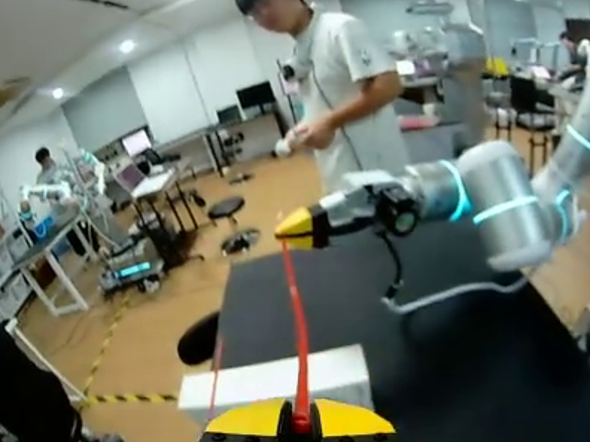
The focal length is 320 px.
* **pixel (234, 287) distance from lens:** 0.79 metres.
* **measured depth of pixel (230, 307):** 0.73 metres.
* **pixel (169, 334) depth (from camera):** 1.86 metres.
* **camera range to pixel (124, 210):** 4.81 metres.
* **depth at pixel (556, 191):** 0.37 metres.
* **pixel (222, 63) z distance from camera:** 4.47 metres.
